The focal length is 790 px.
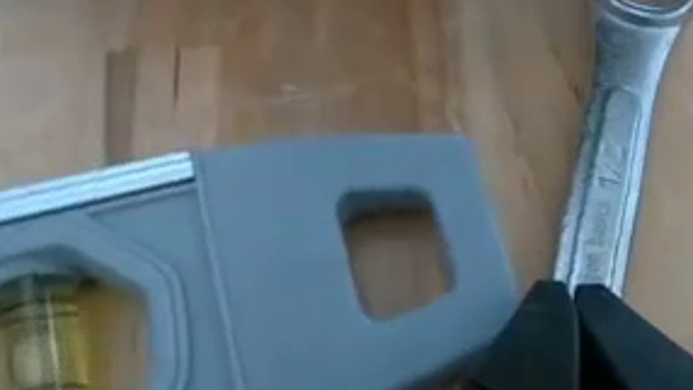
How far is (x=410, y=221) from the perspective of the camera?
11.6 centimetres

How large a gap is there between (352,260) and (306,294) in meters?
0.016

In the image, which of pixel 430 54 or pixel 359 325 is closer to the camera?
pixel 359 325

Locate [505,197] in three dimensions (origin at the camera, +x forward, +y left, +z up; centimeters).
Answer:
(11.6, -2.4, 0.0)

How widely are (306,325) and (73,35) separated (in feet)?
0.210

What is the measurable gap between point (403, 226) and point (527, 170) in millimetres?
21

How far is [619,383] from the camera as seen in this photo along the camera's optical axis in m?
0.074

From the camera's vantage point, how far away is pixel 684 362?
0.252 feet

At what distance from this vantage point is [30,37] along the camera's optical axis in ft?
0.435

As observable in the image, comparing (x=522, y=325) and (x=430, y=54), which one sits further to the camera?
(x=430, y=54)

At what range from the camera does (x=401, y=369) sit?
9.6 centimetres

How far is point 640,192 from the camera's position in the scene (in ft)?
0.377

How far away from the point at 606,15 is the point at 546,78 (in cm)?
1.5

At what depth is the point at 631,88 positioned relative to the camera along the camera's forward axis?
0.387 ft

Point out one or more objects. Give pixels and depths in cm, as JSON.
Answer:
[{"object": "level", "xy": [93, 320], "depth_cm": 11.3}, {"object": "wrench", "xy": [614, 148], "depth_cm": 11.4}]

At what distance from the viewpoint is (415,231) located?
4.55 inches

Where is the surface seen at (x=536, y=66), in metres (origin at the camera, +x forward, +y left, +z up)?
(0.124, -0.031, 0.021)

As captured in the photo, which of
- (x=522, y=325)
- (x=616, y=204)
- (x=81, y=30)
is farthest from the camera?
(x=81, y=30)
